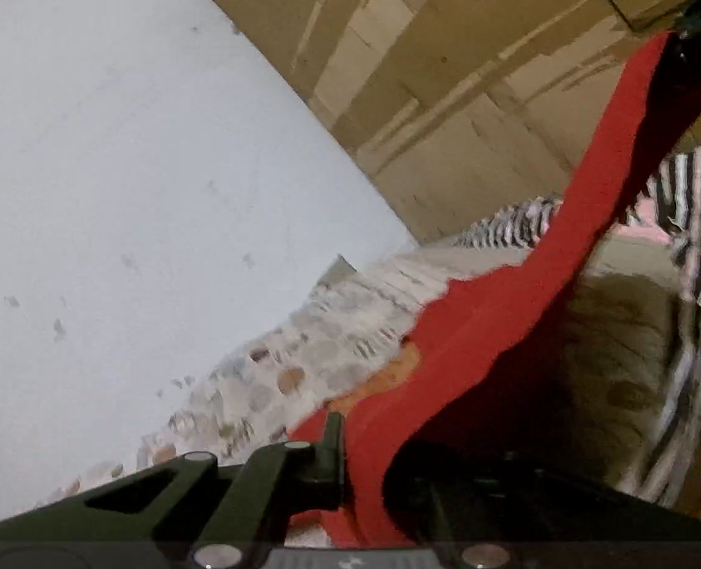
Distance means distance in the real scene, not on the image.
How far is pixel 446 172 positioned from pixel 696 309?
117.2 centimetres

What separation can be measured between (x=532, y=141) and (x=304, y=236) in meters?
1.03

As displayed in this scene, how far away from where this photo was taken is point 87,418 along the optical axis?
5.058 ft

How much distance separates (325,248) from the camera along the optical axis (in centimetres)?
186.4

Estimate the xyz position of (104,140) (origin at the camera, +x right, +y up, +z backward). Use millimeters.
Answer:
(-1023, 619, -1641)

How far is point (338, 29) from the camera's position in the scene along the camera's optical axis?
1.33 metres

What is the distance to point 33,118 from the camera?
1547 mm

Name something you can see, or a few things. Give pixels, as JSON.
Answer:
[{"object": "red garment", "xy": [483, 343]}]

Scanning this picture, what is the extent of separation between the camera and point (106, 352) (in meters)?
1.59

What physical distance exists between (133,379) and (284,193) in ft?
3.17

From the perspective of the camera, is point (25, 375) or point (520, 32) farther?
point (25, 375)

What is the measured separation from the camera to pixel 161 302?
5.479 feet

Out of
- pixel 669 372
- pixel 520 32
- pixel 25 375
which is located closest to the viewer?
pixel 669 372

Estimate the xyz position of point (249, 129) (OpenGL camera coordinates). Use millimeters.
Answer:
(-422, 659, -1813)

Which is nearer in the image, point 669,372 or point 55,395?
point 669,372

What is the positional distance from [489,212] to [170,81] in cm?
142.2

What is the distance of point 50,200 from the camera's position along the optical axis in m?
1.56

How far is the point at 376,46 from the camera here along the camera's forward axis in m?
1.26
